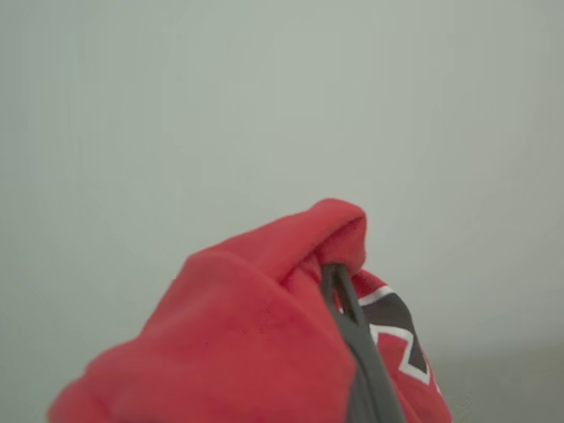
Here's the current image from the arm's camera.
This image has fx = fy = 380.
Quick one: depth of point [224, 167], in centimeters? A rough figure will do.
Around 55cm.

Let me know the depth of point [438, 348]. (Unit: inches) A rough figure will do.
23in from the camera.

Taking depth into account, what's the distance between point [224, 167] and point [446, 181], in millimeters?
Straight line: 328mm.

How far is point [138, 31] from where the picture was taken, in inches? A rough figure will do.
Estimated at 20in.

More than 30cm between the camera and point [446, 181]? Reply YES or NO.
YES

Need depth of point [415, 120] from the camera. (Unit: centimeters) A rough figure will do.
53cm from the camera.

